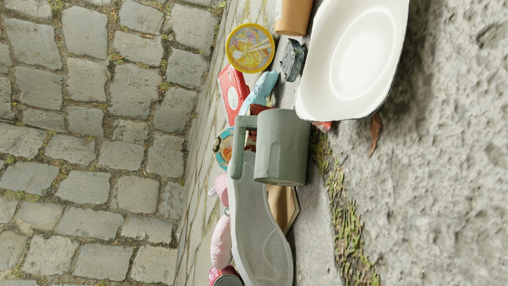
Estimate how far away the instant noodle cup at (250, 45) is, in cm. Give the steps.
Edges: (250, 22), (250, 73)
Actual size ~ 12.9 cm
Apparent size = 73 - 22 = 51 px
Focal length ~ 360 px
Depth = focal length * actual size / apparent size = 360 * 12.9 / 51 = 91.1 cm
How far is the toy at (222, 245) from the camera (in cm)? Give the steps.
Edges: (221, 216), (221, 269)
Actual size ~ 11.8 cm
Apparent size = 269 - 216 = 53 px
Depth = focal length * actual size / apparent size = 360 * 11.8 / 53 = 80.2 cm
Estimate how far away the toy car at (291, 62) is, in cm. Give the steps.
Edges: (298, 42), (285, 79)
Actual size ~ 7.1 cm
Apparent size = sqrt((298 - 285)**2 + (79 - 42)**2) = 39 px
Depth = focal length * actual size / apparent size = 360 * 7.1 / 39 = 65.5 cm
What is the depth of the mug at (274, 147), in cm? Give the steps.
Edges: (232, 147), (308, 147)
Actual size ~ 11.7 cm
Apparent size = 308 - 232 = 76 px
Depth = focal length * actual size / apparent size = 360 * 11.7 / 76 = 55.4 cm
